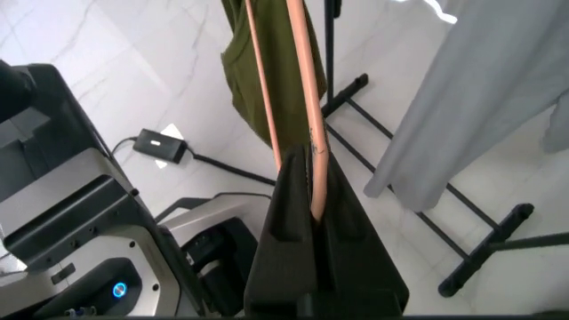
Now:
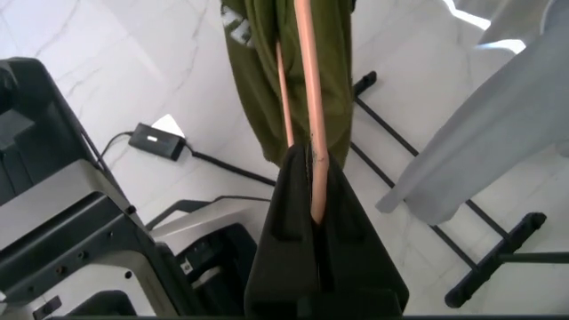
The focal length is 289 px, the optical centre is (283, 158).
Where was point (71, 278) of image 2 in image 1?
[83, 248]
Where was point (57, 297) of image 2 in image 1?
[71, 264]
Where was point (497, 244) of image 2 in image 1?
[488, 235]
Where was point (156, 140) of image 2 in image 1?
[159, 144]
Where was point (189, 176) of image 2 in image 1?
[191, 177]
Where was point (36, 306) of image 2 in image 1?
[54, 271]
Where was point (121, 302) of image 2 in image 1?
[126, 267]
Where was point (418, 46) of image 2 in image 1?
[407, 49]
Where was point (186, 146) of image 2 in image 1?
[187, 149]
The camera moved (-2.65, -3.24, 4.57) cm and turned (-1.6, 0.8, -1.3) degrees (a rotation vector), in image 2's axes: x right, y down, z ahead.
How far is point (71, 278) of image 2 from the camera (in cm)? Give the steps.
Same point in image 1: (83, 248)
Lens distortion: small
Without the rotation = (83, 248) rotated by (1.6, -0.8, 1.3) degrees = (77, 235)
Disparity in y = 235 - 278 = -43 px
Pixels from centre = 235 - 158 = 77 px
Depth = (focal length * move down - pixels from centre * move ahead) / disparity = (289 * (-3.24) - 77 * 4.57) / (-43) = (-936.36 - 351.89) / (-43) = -1288.25 / (-43) = 30.0 cm
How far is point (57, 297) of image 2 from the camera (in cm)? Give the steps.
Same point in image 1: (71, 264)
Lens distortion: too large to triangulate
Depth by eye ≈ 28.9 cm
